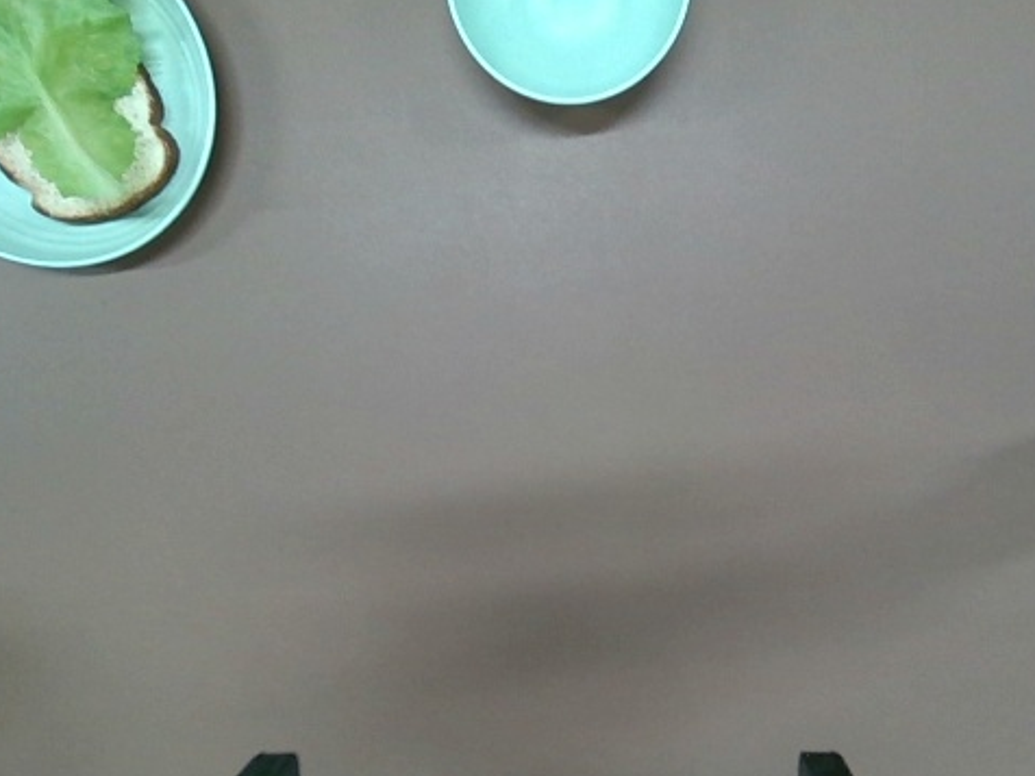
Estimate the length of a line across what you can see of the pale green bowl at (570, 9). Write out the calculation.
Actual size ~ 13.2 cm
Edge pixels: (453, 13), (686, 13)
Size in the image = 686 - 453 = 233 px
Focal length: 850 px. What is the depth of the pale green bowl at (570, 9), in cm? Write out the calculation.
Depth = focal length * actual size / size in the image = 850 * 13.2 / 233 = 48.2 cm
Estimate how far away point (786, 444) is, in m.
0.57
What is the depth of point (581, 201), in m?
0.53
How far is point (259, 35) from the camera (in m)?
0.51
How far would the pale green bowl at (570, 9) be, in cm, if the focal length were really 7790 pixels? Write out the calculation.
Depth = focal length * actual size / size in the image = 7790 * 13.2 / 233 = 441.3 cm
